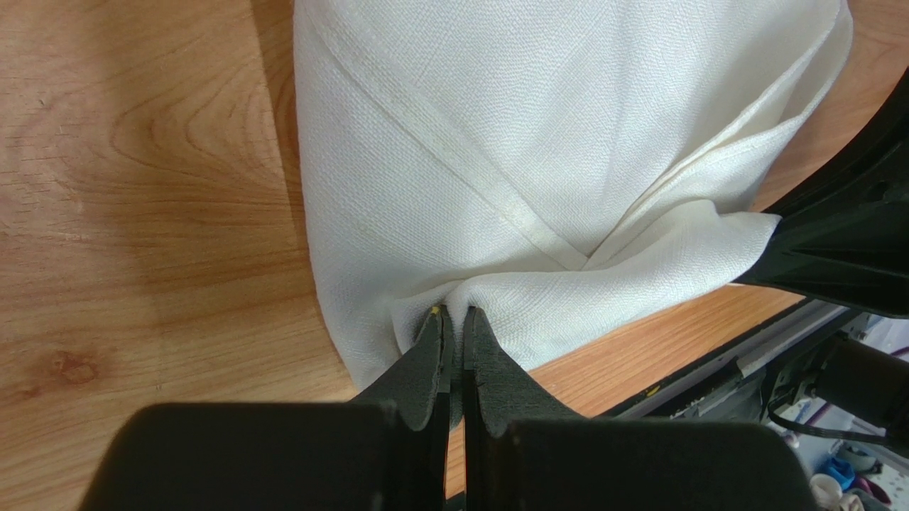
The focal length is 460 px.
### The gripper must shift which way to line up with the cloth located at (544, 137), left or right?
Right

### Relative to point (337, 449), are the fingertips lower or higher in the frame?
Higher

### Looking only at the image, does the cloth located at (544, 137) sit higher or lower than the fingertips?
Higher

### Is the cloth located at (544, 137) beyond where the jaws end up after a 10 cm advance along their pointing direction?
No

